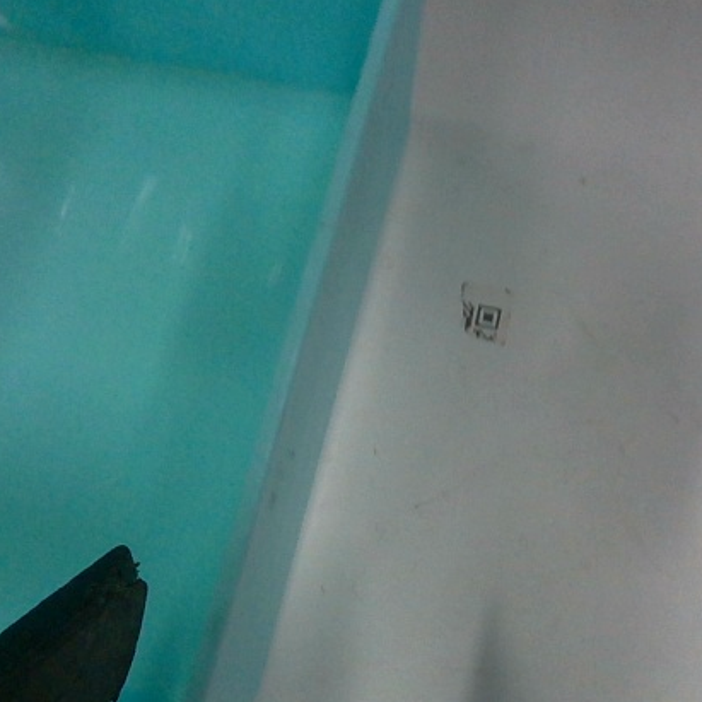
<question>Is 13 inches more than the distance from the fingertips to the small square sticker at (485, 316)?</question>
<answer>Yes.</answer>
